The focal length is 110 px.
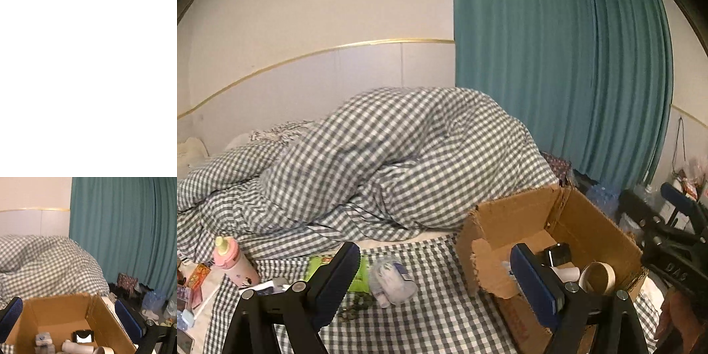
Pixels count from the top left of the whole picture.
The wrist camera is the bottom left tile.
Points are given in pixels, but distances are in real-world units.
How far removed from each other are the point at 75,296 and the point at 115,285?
161.8cm

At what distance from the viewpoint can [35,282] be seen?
411 mm

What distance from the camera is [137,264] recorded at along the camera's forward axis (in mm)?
1952

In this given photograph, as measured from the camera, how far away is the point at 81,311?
1.341 ft

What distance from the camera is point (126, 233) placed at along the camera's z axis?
5.486ft

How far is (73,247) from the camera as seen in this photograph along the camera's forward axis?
0.617 metres

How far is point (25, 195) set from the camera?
926 millimetres

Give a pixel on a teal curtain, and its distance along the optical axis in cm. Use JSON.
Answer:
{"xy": [132, 226], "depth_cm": 166.7}

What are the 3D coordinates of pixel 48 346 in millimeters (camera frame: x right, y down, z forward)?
(-116, 258, 268)

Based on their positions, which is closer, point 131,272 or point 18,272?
point 18,272

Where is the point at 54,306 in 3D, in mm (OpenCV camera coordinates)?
(-114, 146, 357)

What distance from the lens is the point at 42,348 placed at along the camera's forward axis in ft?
0.840

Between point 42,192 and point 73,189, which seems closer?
point 42,192

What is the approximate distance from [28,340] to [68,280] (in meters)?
0.307

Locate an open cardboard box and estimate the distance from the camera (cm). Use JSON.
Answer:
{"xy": [62, 312], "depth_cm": 37.7}

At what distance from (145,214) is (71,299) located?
1.994 metres

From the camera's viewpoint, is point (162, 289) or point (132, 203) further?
point (162, 289)

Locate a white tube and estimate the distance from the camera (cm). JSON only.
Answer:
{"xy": [77, 347], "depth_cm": 27.2}

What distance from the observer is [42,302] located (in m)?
0.334

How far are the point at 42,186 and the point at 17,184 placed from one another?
12.45 inches
